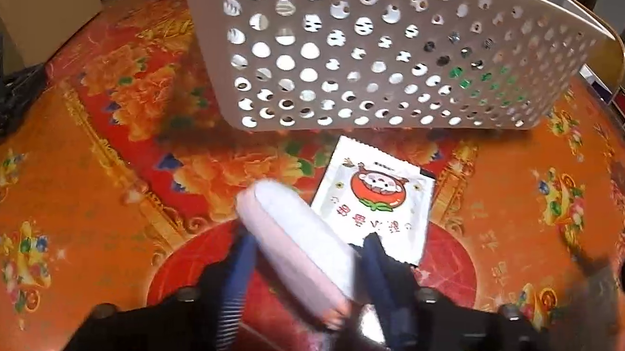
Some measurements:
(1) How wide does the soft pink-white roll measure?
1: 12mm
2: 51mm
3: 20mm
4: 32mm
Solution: 4
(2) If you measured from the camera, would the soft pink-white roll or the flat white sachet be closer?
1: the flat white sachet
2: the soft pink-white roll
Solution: 2
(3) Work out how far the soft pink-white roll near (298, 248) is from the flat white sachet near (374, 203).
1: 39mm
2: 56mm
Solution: 2
